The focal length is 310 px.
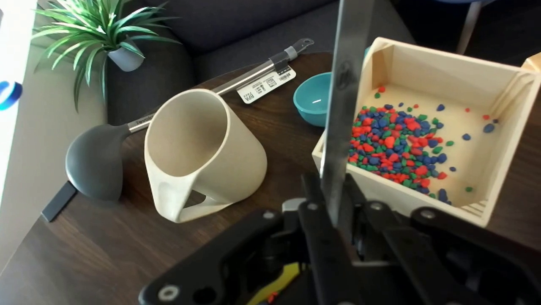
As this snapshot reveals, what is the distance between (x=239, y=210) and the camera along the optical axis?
1.082 ft

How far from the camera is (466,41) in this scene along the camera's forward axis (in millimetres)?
936

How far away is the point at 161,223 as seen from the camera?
0.351m

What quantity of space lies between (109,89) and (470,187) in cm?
116.5

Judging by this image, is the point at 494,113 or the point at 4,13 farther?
the point at 4,13

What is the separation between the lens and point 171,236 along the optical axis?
0.341 meters

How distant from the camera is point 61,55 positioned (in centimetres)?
94.2

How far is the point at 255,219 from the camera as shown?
11.8cm

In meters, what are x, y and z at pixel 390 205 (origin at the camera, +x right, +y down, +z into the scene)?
(0.105, 0.045, 0.277)

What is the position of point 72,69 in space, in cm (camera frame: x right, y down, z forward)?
(-64.6, -27.3, 99.8)

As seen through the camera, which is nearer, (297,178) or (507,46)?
(297,178)

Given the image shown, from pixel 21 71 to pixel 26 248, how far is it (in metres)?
0.674

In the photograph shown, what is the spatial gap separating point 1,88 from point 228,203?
85.4 cm

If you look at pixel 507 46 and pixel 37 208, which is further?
pixel 507 46

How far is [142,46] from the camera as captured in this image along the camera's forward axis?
114.4 cm

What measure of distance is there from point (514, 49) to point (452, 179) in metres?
1.121

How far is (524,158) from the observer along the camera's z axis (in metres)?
0.272

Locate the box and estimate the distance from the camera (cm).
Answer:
(444, 78), 28.9 cm
